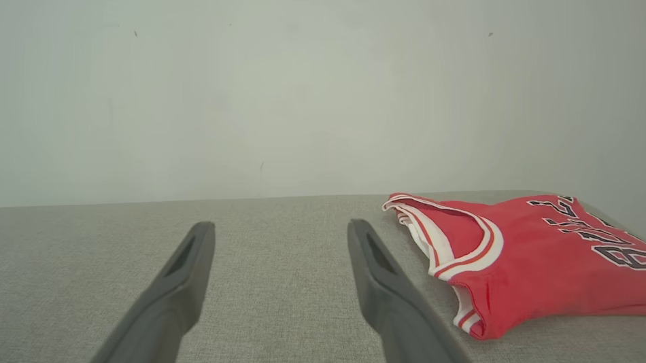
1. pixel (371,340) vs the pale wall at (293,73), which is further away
That would be the pale wall at (293,73).
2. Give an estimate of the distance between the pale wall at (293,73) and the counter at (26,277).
Somewhere around 0.461 meters.
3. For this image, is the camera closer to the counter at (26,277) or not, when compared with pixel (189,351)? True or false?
false
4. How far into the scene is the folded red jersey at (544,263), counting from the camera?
0.254 meters.
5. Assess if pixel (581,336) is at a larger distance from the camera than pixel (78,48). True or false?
false
